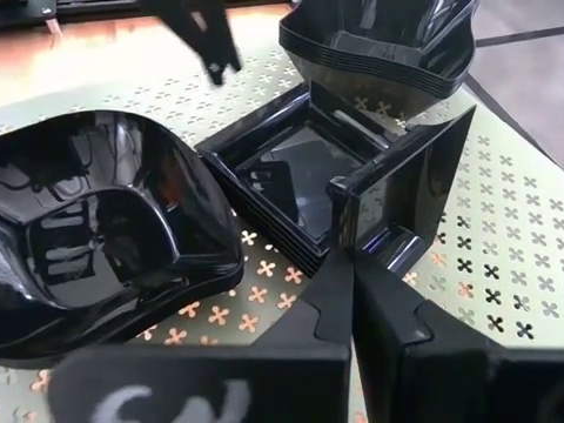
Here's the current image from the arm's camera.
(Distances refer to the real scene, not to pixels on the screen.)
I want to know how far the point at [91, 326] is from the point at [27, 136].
0.077 m
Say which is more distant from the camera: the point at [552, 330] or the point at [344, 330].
The point at [552, 330] is the more distant one.
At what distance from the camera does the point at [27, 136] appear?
The camera is 0.145 m from the point at [27, 136].
